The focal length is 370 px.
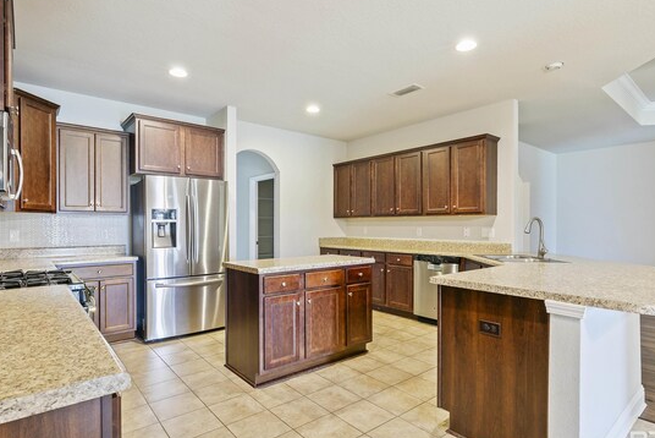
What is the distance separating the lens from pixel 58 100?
12.5 feet

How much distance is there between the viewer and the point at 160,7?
7.87 ft

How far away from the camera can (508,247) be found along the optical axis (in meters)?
4.20

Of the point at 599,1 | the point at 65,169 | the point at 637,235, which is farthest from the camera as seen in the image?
the point at 637,235

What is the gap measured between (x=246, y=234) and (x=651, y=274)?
5667 millimetres

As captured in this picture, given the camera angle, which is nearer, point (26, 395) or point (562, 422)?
point (26, 395)

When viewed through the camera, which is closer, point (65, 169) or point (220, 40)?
point (220, 40)

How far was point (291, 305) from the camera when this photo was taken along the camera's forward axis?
2.86m

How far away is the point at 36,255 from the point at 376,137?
460 cm

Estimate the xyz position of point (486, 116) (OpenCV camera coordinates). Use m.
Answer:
(1.88, -1.20, 4.43)

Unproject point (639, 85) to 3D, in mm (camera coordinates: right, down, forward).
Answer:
(3516, -1506, 4278)

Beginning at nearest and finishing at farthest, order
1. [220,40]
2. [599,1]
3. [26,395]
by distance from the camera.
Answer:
[26,395]
[599,1]
[220,40]

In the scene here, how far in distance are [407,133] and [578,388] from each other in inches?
167

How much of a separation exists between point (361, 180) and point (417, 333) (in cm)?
251

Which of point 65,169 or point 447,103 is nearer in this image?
point 65,169

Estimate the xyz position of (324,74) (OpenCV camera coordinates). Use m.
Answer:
(-0.03, -1.35, 3.49)

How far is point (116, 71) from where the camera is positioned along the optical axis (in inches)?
132

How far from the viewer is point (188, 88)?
12.5 feet

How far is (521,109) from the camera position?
450 cm

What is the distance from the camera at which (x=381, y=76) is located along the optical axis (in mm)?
3549

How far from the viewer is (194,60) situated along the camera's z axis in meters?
3.17

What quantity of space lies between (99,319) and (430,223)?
4.07 m

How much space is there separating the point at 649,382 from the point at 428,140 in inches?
134
